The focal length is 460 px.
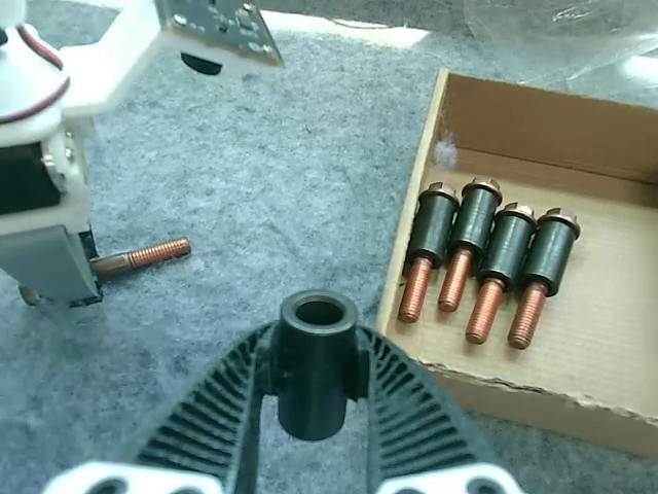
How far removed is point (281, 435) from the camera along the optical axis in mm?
188

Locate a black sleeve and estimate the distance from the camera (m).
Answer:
[314, 402], 0.118 m

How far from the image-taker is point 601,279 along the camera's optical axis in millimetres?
227

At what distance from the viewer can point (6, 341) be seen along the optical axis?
0.207m

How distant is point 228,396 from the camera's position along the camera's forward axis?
9.5 centimetres

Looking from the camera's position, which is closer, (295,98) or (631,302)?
(631,302)

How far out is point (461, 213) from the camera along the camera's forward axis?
23.0cm

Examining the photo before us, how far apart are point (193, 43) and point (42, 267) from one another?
95 millimetres

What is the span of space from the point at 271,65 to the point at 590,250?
183mm

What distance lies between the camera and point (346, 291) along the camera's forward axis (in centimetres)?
22.3

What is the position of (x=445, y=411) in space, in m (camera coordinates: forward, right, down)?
(0.092, 0.021, 0.032)

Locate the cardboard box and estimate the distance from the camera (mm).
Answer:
(535, 114), 242 mm

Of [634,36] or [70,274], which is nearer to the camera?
[70,274]

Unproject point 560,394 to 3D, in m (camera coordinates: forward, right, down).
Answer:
(0.150, 0.071, 0.047)

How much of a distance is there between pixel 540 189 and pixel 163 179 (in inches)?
8.21

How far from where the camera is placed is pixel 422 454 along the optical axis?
0.083 m

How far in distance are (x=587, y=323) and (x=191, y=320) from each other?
182 mm

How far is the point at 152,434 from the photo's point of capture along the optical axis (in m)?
0.082
